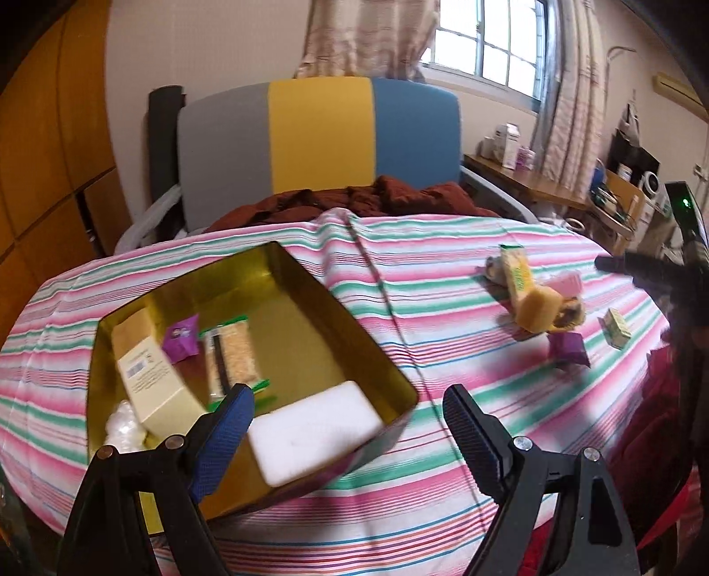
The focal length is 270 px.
In this picture, how far from the camera is the purple packet at x=570, y=348? Report lengths in cm.
The camera is 25.7 cm from the purple packet at x=570, y=348.

What is the true 3D distance from the flat white block at x=310, y=430 to the cream carton at x=146, y=368? Report lengths in cm.
About 16.0 cm, straight-line.

How far away from the viewer does the yellow pack at x=539, y=310 sit? Report lengths in cm.
Its depth is about 27.2 cm.

Estimate the camera's range to the flat white block at x=310, y=430. Report lengths in cm.
About 18.8 cm.

Which one's further back, the chair at x=319, y=146 or the small purple pack at x=180, y=339?
Looks like the chair.

Please tell me the depth of the point at x=225, y=278 as seen from the camera. Report lengths in cm.
Estimated at 33.5 cm.

Report the depth value at the point at x=306, y=331. Report lengths in cm.
Maybe 30.2 cm.

For this image, is the dark red cloth at x=355, y=200 less than 40 cm away from the camera?
no

